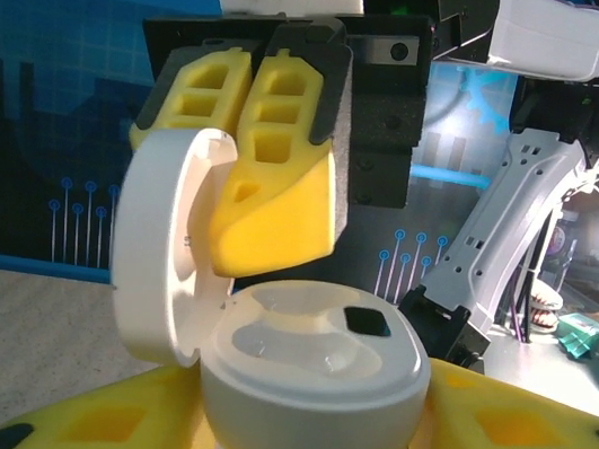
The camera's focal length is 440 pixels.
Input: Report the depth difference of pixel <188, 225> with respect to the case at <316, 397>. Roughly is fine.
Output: About 2 cm.
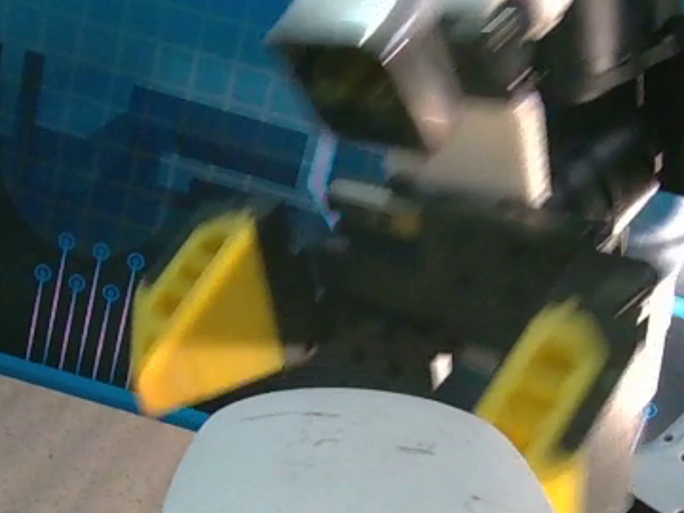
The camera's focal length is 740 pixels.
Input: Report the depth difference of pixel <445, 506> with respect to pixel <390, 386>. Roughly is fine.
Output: About -19 cm.
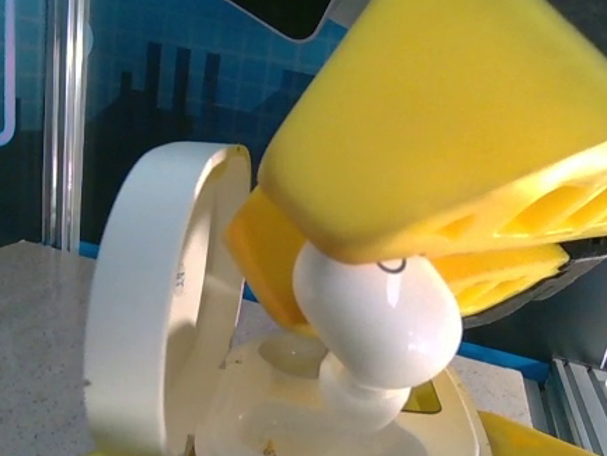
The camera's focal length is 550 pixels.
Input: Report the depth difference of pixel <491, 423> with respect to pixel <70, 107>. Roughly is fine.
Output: About -71 cm.
